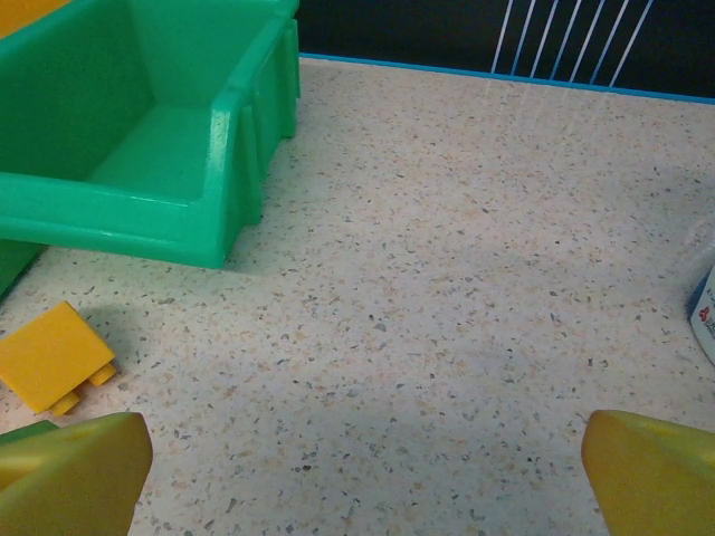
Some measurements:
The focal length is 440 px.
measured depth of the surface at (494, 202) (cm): 26.7
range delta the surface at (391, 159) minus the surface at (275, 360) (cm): 10.4
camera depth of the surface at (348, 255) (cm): 23.2
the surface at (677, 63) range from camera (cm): 38.8
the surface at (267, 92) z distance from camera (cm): 22.9
